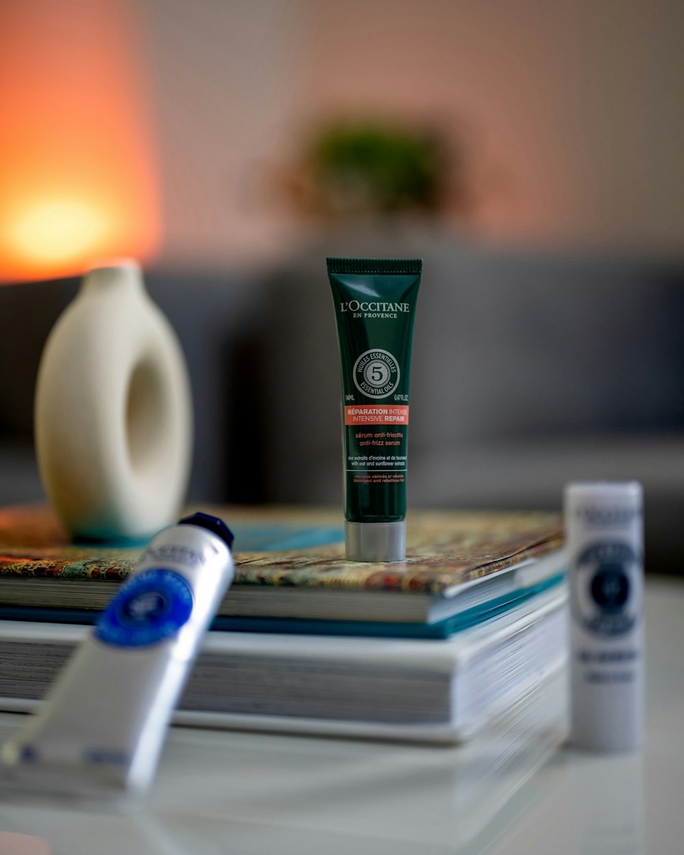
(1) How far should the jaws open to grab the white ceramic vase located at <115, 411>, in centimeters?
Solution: 6.2 cm
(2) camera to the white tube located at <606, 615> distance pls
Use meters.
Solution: 0.394 m
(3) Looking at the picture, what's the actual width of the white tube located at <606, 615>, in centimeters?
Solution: 2.0 cm
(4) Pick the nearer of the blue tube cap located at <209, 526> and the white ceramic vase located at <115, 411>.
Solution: the blue tube cap
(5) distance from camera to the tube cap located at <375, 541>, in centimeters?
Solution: 43.5 cm
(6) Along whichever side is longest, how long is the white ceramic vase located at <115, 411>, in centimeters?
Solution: 10.8 cm
